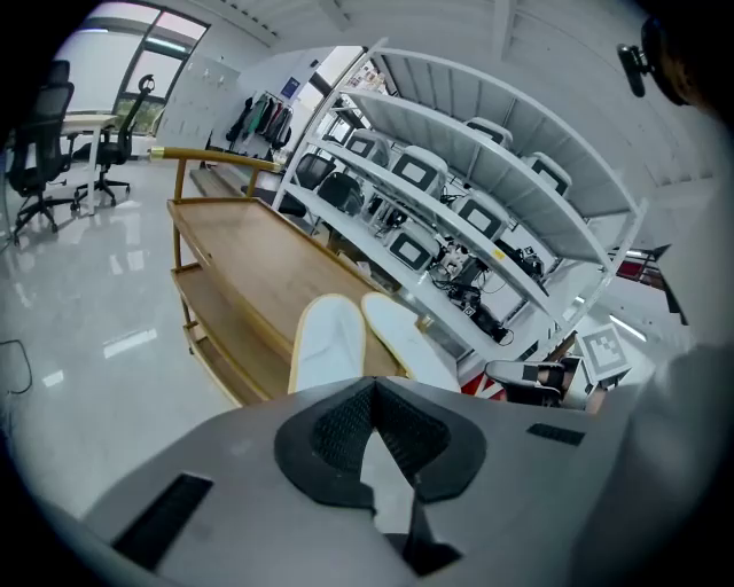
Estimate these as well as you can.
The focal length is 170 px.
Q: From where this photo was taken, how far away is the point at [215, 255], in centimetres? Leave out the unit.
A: 24.3
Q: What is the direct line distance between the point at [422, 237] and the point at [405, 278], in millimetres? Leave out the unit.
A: 295
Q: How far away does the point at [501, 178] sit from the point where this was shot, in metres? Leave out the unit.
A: 0.772
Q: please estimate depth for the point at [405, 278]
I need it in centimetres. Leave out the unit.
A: 92.3
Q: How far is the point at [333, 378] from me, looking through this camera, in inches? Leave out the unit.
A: 6.8
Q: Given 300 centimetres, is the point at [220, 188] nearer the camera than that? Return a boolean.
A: True
